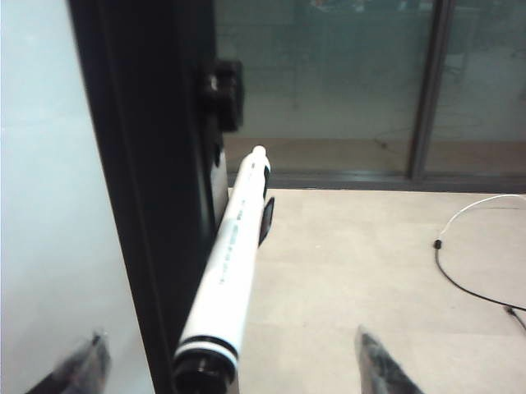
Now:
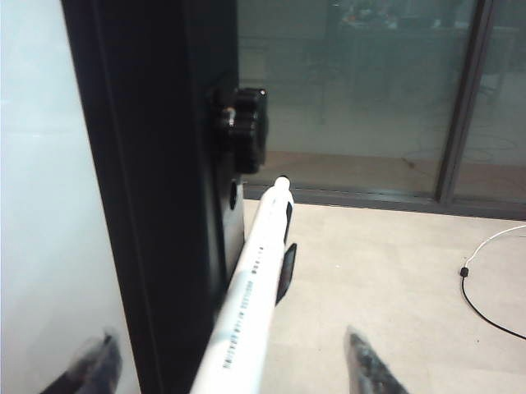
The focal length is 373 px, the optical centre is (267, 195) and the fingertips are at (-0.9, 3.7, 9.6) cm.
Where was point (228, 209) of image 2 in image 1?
[214, 167]
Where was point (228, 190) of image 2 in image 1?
[213, 150]
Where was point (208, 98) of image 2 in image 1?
[194, 66]
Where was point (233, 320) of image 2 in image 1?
[223, 253]
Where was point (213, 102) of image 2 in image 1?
[198, 69]
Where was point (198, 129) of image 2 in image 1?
[187, 93]
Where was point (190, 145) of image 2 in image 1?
[180, 107]
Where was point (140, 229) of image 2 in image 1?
[140, 184]
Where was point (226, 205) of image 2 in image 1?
[212, 163]
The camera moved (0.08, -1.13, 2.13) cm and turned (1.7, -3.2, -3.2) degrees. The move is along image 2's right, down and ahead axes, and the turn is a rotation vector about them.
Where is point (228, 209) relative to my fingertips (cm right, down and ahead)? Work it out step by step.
In image 1: (214, 167)
Lens distortion: small
Without the rotation = (214, 167) rotated by (-1.7, 3.2, 3.2) degrees = (236, 176)
Disparity in y = 176 - 209 = -33 px
Pixels from centre = 176 - 195 = -19 px
Depth = (focal length * move down - pixels from centre * move ahead) / disparity = (373 * (-1.13) - (-19) * 2.13) / (-33) = (-421.49 - (-40.47)) / (-33) = -381.02 / (-33) = 11.5 cm
Right of the camera = (x - centre x) * depth / focal length = (228 - 267) * 11.5 / 373 = -1.2 cm
Down from the camera = (y - centre y) * depth / focal length = (209 - 195) * 11.5 / 373 = 0.4 cm
From the fingertips = (right, down, depth) - fingertips = (-1.2, 0.4, 11.5) - (-0.9, 3.7, 9.6) = (-0.3, -3.3, 1.9) cm
Would closing now pinch that exact spot? no
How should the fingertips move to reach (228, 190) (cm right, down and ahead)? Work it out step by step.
In image 1: (213, 150)
Lens distortion: small
Without the rotation = (213, 150) rotated by (-1.7, 3.2, 3.2) degrees = (237, 159)
Disparity in y = 159 - 190 = -31 px
Pixels from centre = 159 - 195 = -36 px
Depth = (focal length * move down - pixels from centre * move ahead) / disparity = (373 * (-1.13) - (-36) * 2.13) / (-31) = (-421.49 - (-76.68)) / (-31) = -344.81 / (-31) = 11.1 cm
Right of the camera = (x - centre x) * depth / focal length = (228 - 267) * 11.1 / 373 = -1.2 cm
Down from the camera = (y - centre y) * depth / focal length = (190 - 195) * 11.1 / 373 = -0.1 cm
From the fingertips = (right, down, depth) - fingertips = (-1.2, -0.1, 11.1) - (-0.9, 3.7, 9.6) = (-0.3, -3.8, 1.5) cm
Would closing now pinch that exact spot? no
